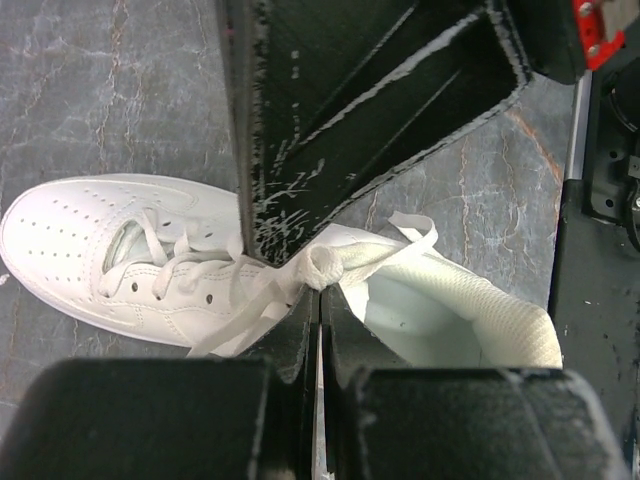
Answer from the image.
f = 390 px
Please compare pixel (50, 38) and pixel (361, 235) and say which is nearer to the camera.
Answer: pixel (361, 235)
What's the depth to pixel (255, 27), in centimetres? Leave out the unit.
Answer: 6
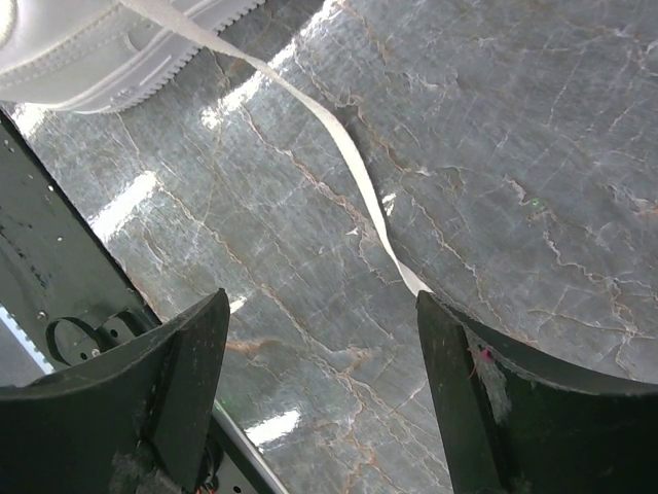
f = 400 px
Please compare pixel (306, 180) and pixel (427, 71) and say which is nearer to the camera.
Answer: pixel (427, 71)
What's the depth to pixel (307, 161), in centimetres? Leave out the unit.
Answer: 21
